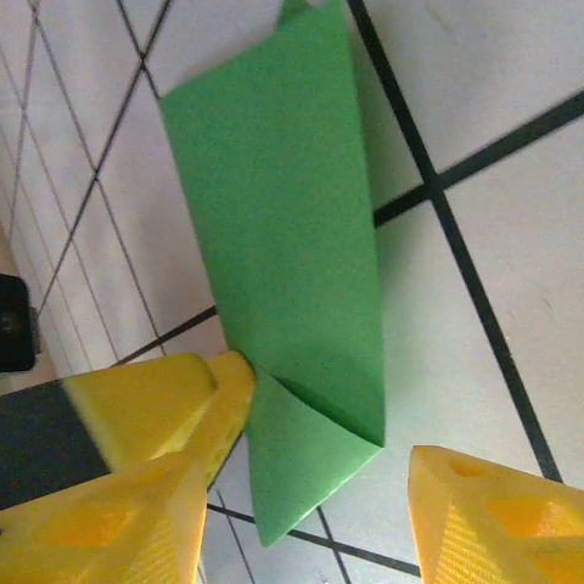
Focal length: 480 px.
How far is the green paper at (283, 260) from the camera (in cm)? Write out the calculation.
True size ≈ 13.6 cm
Opposite edges: (251, 50), (321, 501)
Apparent size = √((321 - 251)² + (501 - 50)²) = 456 px
Depth = focal length × true size / apparent size = 480 × 13.6 / 456 = 14.3 cm
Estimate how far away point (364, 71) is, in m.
0.107
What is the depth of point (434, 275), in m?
0.109
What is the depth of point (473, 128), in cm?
9.2
